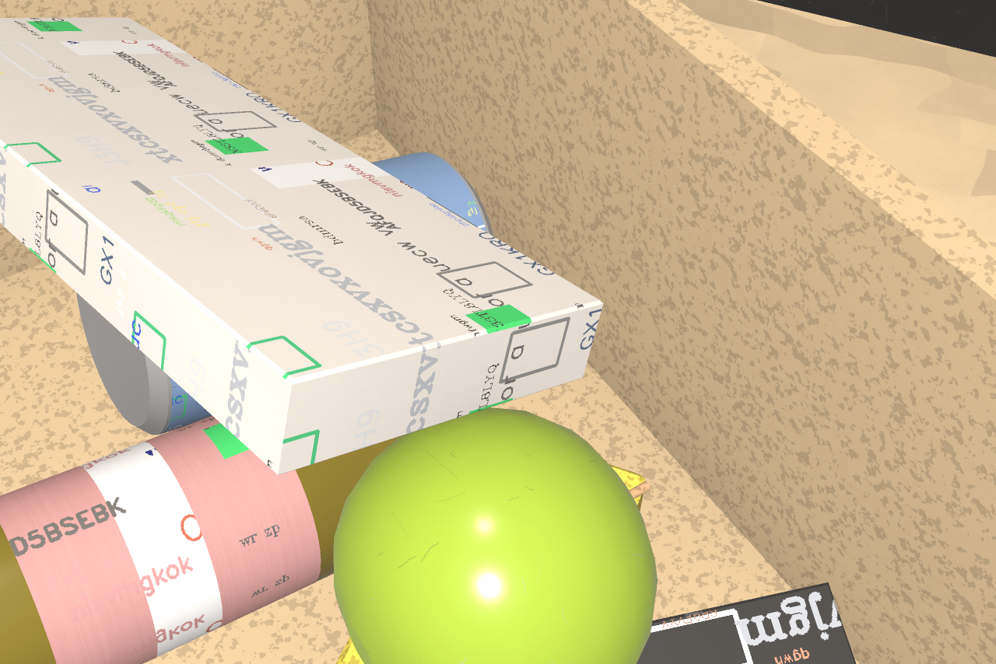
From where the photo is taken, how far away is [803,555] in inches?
15.58

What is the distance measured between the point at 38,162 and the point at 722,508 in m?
0.260

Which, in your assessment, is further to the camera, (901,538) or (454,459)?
(901,538)

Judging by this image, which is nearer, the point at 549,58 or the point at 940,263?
the point at 940,263

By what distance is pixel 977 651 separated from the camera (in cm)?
33.6

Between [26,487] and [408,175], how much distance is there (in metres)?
0.150

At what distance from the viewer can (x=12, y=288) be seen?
497 mm

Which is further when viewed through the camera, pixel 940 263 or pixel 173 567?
pixel 173 567

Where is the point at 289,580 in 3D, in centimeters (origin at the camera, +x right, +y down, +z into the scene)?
(-5.9, 7.1, 34.0)

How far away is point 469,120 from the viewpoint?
0.475m

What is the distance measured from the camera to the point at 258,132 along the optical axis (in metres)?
0.345

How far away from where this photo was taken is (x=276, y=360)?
233mm

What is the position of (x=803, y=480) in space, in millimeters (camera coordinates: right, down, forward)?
(96, 47, 377)

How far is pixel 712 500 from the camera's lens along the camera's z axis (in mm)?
434

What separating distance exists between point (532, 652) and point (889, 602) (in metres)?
0.166

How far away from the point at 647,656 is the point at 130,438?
229mm

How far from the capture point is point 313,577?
34.7cm
